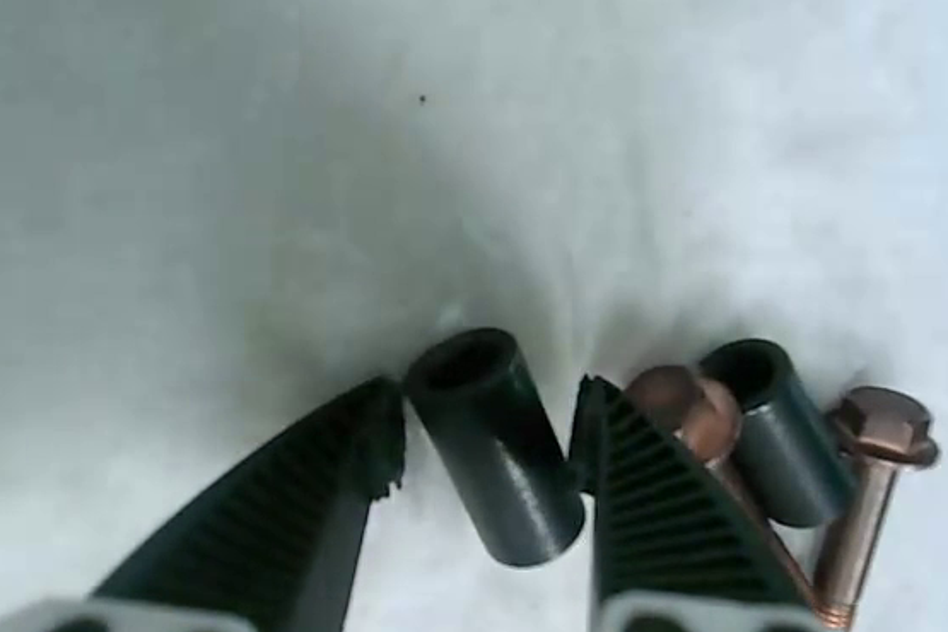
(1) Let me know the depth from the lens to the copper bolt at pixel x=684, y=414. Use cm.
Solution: 14.0 cm.
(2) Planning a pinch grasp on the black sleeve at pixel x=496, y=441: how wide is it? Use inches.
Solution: 0.7 in.
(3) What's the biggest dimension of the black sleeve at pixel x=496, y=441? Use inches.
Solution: 1.6 in.
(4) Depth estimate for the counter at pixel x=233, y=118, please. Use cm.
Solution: 10.6 cm.
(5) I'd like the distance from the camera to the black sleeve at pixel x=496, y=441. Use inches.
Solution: 4.8 in.
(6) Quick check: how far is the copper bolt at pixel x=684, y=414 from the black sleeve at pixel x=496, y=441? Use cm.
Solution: 4.0 cm.
